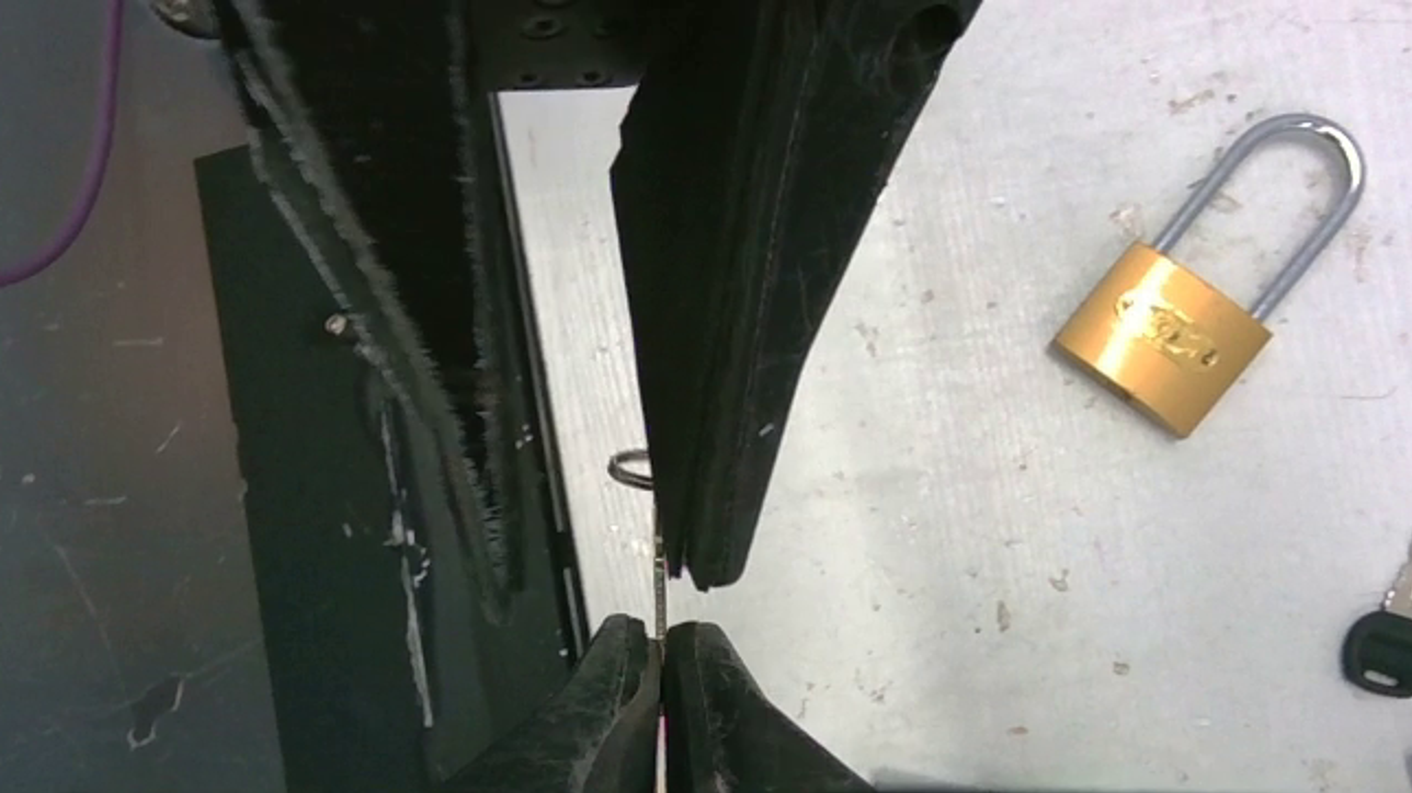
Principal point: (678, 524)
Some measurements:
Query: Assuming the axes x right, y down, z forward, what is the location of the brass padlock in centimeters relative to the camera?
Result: (16.5, -6.4, 32.5)
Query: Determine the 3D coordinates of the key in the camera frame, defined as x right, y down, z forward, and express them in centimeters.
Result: (24.1, 4.6, 32.0)
